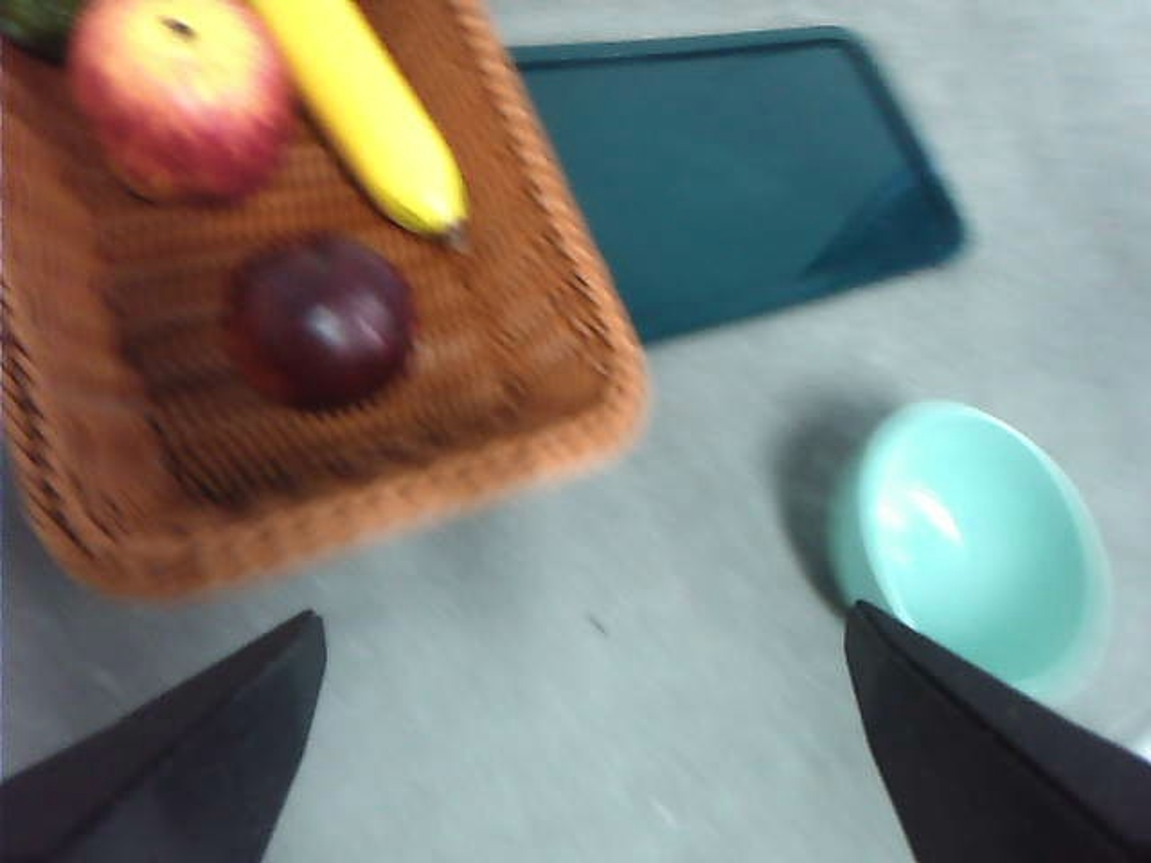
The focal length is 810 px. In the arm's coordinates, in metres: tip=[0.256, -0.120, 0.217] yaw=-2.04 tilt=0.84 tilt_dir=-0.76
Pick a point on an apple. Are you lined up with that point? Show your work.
Apple: at (182, 81)
Where the gripper would land, going straight down: (428, 735)
Error right in the picture ≈ -0.103 m
Error up in the picture ≈ 0.186 m
Picture right, in the arm's axes = (cos(yaw), sin(yaw)) = (cos(-2.04), sin(-2.04)) = (-0.452, -0.892)
Picture up, in the arm's axes = (-sin(yaw), cos(yaw)) = (0.892, -0.452)
Move = error right × picture right + error up × picture up = -0.103 × (-0.452, -0.892) + 0.186 × (0.892, -0.452) = (0.212, 0.008) m
New position = tip + move = (0.256, -0.120) + (0.212, 0.008) = (0.468, -0.112) m
Length of the move = √(0.212² + 0.008²) = 0.212 m
Lined up (within 0.02 m)? 0.212 ≥ 0.02, so no
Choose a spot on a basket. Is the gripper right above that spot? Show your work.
Basket: at (169, 484)
Where the gripper would land, going straight down: (428, 735)
Error right in the picture ≈ -0.096 m
Error up in the picture ≈ 0.077 m
Picture right, in the arm's axes = (cos(yaw), sin(yaw)) = (cos(-2.04), sin(-2.04)) = (-0.452, -0.892)
Picture up, in the arm's axes = (-sin(yaw), cos(yaw)) = (0.892, -0.452)
Move = error right × picture right + error up × picture up = -0.096 × (-0.452, -0.892) + 0.077 × (0.892, -0.452) = (0.112, 0.051) m
New position = tip + move = (0.256, -0.120) + (0.112, 0.051) = (0.368, -0.069) m
Length of the move = √(0.112² + 0.051²) = 0.123 m
Lined up (within 0.02 m)? 0.123 ≥ 0.02, so no
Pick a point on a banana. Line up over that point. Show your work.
Banana: at (356, 94)
Where the gripper would land, going straight down: (428, 735)
Error right in the picture ≈ -0.053 m
Error up in the picture ≈ 0.224 m
Picture right, in the arm's axes = (cos(yaw), sin(yaw)) = (cos(-2.04), sin(-2.04)) = (-0.452, -0.892)
Picture up, in the arm's axes = (-sin(yaw), cos(yaw)) = (0.892, -0.452)
Move = error right × picture right + error up × picture up = -0.053 × (-0.452, -0.892) + 0.224 × (0.892, -0.452) = (0.224, -0.054) m
New position = tip + move = (0.256, -0.120) + (0.224, -0.054) = (0.480, -0.174) m
Length of the move = √(0.224² + (-0.054)²) = 0.230 m
Already lined up (within 0.02 m)? 0.230 ≥ 0.02, so no
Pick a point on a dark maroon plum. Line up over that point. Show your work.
Dark maroon plum: at (321, 319)
Where the gripper would land, going straight down: (428, 735)
Error right in the picture ≈ -0.053 m
Error up in the picture ≈ 0.116 m
Picture right, in the arm's axes = (cos(yaw), sin(yaw)) = (cos(-2.04), sin(-2.04)) = (-0.452, -0.892)
Picture up, in the arm's axes = (-sin(yaw), cos(yaw)) = (0.892, -0.452)
Move = error right × picture right + error up × picture up = -0.053 × (-0.452, -0.892) + 0.116 × (0.892, -0.452) = (0.127, -0.005) m
New position = tip + move = (0.256, -0.120) + (0.127, -0.005) = (0.383, -0.125) m
Length of the move = √(0.127² + (-0.005)²) = 0.127 m
Already lined up (within 0.02 m)? 0.127 ≥ 0.02, so no
